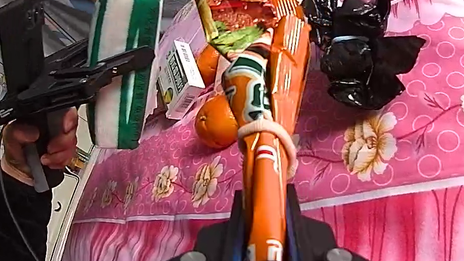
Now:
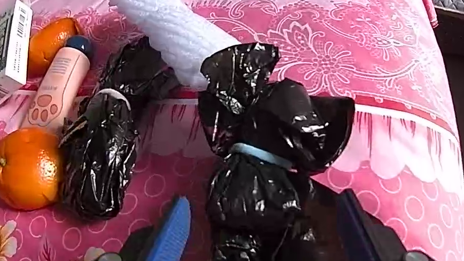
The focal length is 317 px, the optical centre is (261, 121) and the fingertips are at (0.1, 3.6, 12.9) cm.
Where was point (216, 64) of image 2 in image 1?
[305, 6]
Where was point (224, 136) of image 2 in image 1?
[325, 39]
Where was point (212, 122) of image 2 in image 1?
[317, 35]
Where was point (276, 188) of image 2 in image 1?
[355, 46]
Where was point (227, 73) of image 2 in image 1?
[312, 7]
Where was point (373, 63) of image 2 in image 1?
out of view
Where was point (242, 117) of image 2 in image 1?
[332, 26]
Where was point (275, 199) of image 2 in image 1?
[355, 50]
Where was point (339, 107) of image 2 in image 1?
out of view
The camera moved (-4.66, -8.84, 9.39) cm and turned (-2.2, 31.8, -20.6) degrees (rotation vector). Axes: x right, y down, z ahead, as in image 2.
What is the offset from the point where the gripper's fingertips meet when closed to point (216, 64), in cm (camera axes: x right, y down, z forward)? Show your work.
Match in image 1: (305, 6)
Lens distortion: too large to triangulate
Estimated depth ≈ 15.7 cm
Right of the camera = (x - centre x) × depth / focal length = (216 - 261) × 15.7 / 317 = -2.2 cm
Down from the camera = (y - centre y) × depth / focal length = (64 - 121) × 15.7 / 317 = -2.8 cm
Offset = (right, down, depth) - fingertips = (-2.2, -2.8, 15.7) - (0.1, 3.6, 12.9) = (-2.3, -6.4, 2.8) cm
If I closed now, would that point be between the fingertips? no
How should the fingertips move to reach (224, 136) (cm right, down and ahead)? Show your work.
Match in image 1: (325, 39)
Lens distortion: small
With the camera's turn undone = (325, 39) rotated by (2.2, -31.8, 20.6) degrees = (176, 20)
Parallax in y = 20 - 136 = -116 px
Pixels from centre = 20 - 121 = -101 px
Depth = (focal length × move down - pixels from centre × move ahead) / parallax = (317 × (-8.84) - (-101) × 9.39) / (-116) = (-2802.28 - (-948.39)) / (-116) = -1853.89 / (-116) = 16.0 cm
Right of the camera = (x - centre x) × depth / focal length = (224 - 261) × 16.0 / 317 = -1.9 cm
Down from the camera = (y - centre y) × depth / focal length = (136 - 121) × 16.0 / 317 = 0.8 cm
Offset = (right, down, depth) - fingertips = (-1.9, 0.8, 16.0) - (0.1, 3.6, 12.9) = (-2.0, -2.8, 3.1) cm
If I closed now, would that point be between the fingertips? no
